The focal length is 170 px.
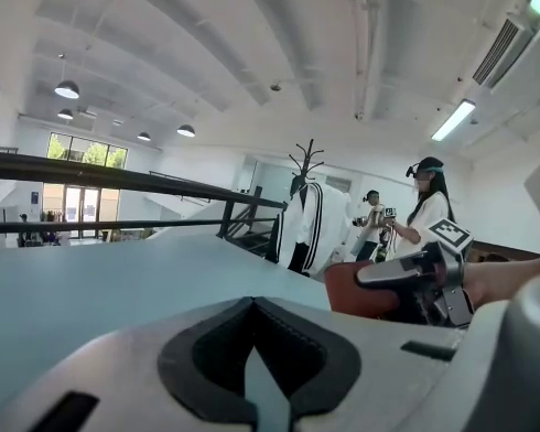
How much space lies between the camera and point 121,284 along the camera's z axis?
0.301 metres

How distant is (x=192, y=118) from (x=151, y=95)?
1.672m

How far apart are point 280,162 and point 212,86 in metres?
2.832

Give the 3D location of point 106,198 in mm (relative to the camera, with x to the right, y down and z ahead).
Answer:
(-5861, -636, 4360)

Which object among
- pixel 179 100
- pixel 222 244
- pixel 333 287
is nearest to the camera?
pixel 333 287

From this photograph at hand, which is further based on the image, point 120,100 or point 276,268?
point 120,100

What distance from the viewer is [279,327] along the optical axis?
0.077 m

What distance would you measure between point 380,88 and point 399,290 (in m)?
3.942

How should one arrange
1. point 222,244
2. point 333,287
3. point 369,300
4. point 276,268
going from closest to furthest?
point 369,300 < point 333,287 < point 276,268 < point 222,244

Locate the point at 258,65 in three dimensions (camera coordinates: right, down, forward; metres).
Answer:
(-0.158, -3.163, 2.797)

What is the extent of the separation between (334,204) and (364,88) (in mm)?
3166

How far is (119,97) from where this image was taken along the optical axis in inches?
126.73

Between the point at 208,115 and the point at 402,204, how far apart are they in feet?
20.196

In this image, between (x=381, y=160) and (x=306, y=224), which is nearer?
(x=306, y=224)

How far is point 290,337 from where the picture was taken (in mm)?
70

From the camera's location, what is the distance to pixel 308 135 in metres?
4.027

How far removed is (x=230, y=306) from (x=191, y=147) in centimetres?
636.7

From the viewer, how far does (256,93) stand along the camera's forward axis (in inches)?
148.18

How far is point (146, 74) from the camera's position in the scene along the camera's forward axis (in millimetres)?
2665

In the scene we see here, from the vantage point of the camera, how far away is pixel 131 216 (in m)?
5.061

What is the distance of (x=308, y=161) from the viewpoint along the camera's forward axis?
1688 mm

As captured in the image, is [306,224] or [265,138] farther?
[265,138]

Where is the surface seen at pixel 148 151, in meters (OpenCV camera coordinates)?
(-4.896, -2.676, 5.486)
